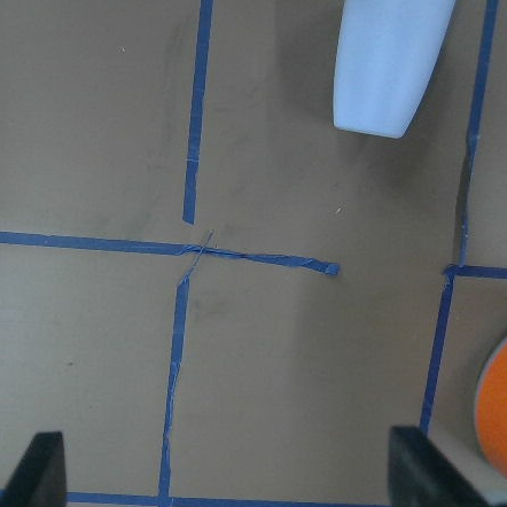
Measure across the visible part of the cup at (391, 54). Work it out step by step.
Actual span ≈ 7.2 cm
Endpoints: (337, 45), (436, 63)
Apparent span = √((436 − 337)² + (63 − 45)²) = 101 px
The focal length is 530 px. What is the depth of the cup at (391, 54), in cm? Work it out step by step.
Distance from the camera = focal length × actual span / apparent span = 530 × 7.2 / 101 = 37.8 cm
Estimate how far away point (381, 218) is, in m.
0.464
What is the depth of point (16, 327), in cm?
46.3
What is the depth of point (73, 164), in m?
0.442
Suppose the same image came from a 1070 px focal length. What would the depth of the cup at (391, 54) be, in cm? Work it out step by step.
Distance from the camera = focal length × actual span / apparent span = 1070 × 7.2 / 101 = 76.3 cm
